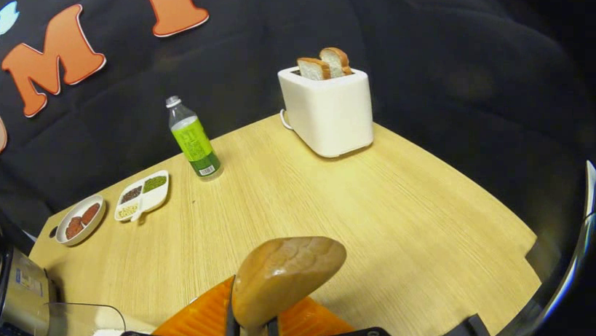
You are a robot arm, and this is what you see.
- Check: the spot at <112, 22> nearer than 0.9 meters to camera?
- yes
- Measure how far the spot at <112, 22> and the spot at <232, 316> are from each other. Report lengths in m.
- roughly 0.76 meters
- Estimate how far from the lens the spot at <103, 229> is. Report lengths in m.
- Roughly 0.40 meters.
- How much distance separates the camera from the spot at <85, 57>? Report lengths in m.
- Depth: 0.37 meters.
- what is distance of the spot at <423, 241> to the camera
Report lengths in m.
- 0.25 meters, roughly.
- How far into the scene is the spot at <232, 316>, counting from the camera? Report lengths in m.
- Estimated at 0.09 meters.
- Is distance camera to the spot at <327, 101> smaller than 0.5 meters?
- yes
